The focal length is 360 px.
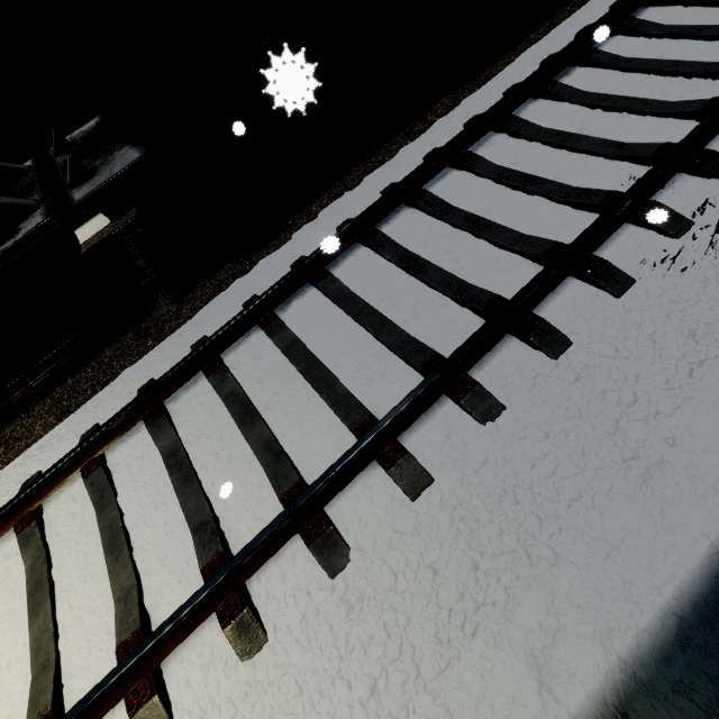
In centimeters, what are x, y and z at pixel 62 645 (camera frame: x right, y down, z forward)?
(-235, 226, 285)

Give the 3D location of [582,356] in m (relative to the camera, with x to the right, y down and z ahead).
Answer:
(1.71, -0.02, 2.76)

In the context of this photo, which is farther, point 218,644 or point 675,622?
point 218,644

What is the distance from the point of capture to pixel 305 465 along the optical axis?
2996 millimetres

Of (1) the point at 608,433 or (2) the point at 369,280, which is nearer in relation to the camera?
(1) the point at 608,433

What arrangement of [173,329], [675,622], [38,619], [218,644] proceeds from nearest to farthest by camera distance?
[675,622], [218,644], [38,619], [173,329]

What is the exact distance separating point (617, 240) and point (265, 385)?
3.48 m

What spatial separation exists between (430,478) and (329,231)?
3.34 meters

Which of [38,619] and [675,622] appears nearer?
[675,622]

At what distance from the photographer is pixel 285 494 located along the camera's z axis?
2775 millimetres

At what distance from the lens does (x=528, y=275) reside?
3.27 metres

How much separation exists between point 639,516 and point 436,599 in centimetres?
137

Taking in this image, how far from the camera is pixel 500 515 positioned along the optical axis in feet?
7.91

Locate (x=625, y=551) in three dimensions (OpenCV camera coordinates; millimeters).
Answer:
(1602, 1155, 2168)

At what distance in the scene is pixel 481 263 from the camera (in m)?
3.54

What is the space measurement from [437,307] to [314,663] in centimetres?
287

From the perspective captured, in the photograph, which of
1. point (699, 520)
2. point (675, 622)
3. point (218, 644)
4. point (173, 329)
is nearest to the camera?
point (675, 622)

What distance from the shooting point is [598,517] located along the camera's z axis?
7.52 ft

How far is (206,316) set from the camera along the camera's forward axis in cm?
463

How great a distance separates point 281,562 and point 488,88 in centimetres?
668

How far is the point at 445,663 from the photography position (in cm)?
215

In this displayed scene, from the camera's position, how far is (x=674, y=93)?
394 cm

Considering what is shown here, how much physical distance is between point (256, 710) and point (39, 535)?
2720mm
